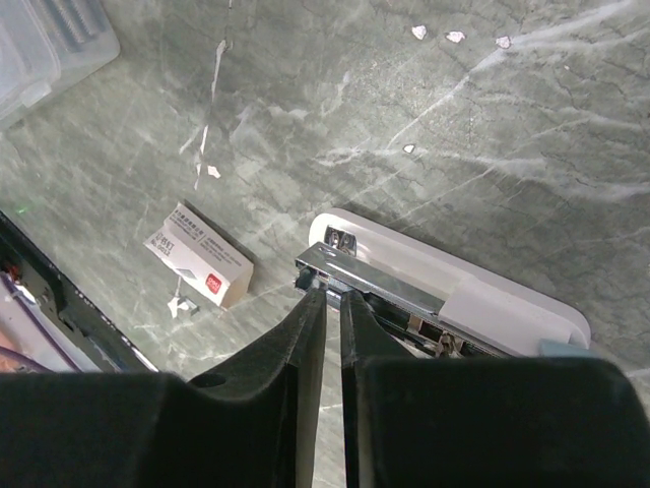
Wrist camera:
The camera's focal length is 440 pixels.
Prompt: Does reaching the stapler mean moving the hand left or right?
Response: Right

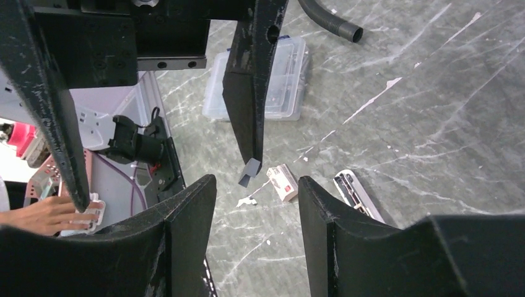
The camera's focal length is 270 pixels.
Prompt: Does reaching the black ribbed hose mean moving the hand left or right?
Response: Right

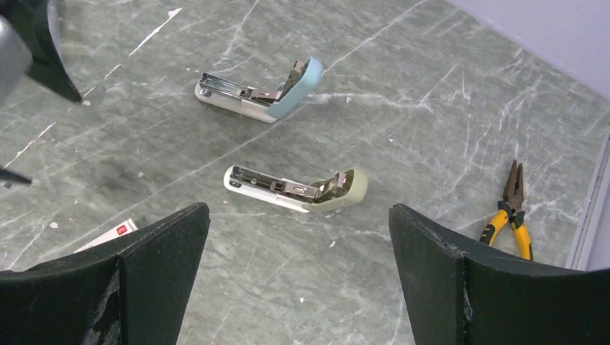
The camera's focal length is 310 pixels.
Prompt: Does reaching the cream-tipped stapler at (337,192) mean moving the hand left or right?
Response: Right

